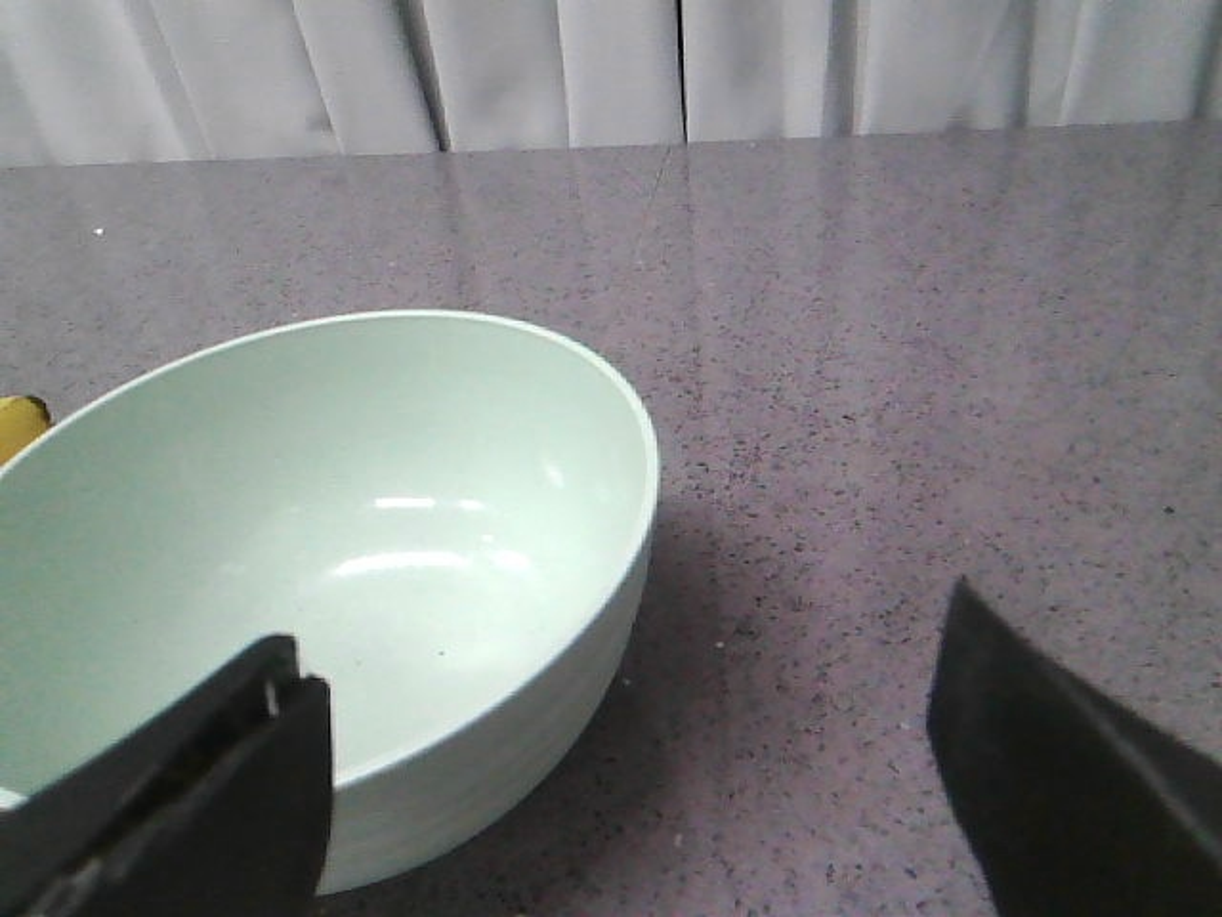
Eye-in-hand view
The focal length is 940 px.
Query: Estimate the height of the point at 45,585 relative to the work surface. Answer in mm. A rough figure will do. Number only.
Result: 68
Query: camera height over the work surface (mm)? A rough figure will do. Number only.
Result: 254
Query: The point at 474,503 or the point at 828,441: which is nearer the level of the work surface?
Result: point at 828,441
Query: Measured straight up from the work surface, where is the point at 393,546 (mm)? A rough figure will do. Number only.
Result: 19
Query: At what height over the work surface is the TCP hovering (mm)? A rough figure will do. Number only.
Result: 159
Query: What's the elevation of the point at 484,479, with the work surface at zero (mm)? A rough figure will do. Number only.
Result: 40
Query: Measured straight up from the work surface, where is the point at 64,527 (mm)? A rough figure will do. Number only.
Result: 74
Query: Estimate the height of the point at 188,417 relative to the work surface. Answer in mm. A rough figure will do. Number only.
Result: 81
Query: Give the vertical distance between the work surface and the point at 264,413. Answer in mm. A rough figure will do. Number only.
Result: 73
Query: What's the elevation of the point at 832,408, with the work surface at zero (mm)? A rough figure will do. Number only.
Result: 0
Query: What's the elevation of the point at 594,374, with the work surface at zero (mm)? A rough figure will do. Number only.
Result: 96
